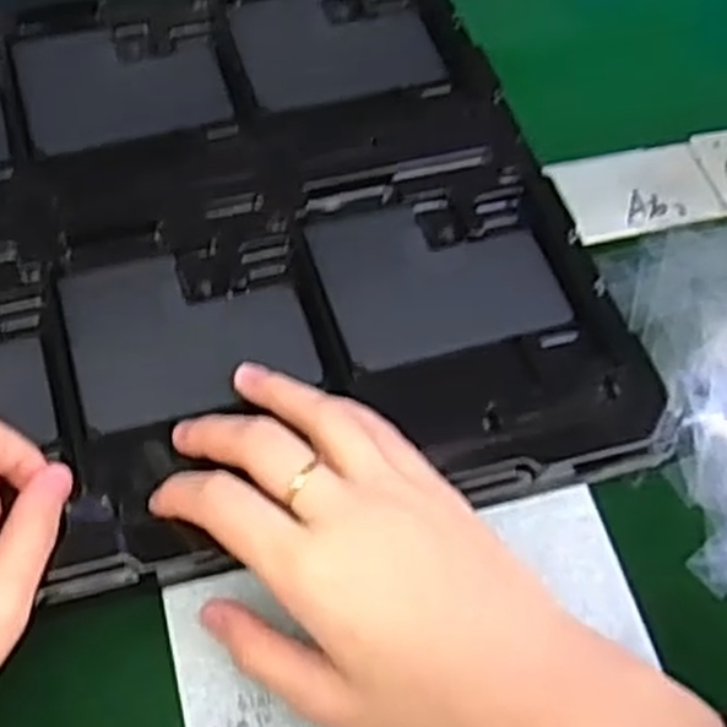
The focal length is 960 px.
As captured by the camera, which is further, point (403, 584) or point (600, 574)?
point (600, 574)

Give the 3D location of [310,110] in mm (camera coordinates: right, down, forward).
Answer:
(-24, -114, 424)

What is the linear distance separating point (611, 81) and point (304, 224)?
411mm

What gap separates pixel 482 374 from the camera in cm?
38.1

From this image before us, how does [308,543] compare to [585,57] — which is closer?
[308,543]

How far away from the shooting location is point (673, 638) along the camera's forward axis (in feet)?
1.199

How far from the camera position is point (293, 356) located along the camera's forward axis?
0.368 metres

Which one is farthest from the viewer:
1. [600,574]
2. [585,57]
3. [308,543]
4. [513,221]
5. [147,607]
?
[585,57]

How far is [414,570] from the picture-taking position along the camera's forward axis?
0.304 m

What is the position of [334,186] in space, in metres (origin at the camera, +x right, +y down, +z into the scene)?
(-0.013, -0.075, 0.402)

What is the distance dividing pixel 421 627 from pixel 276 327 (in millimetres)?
127

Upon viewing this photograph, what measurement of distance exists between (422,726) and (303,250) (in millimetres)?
178

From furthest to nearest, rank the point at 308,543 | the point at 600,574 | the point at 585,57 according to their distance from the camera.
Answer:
1. the point at 585,57
2. the point at 600,574
3. the point at 308,543

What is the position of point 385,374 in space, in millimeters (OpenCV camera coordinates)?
(7, 3, 374)

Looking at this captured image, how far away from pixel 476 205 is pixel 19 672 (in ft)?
0.820

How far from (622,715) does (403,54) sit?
289mm

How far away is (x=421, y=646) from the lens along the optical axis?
29.8cm

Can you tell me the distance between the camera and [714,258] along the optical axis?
43.9 cm

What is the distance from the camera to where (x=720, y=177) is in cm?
45.9

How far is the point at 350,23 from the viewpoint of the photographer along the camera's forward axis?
454mm

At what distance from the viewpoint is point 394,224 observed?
0.404 m

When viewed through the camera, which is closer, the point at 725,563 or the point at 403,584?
the point at 403,584

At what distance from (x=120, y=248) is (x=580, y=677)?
22.2 cm
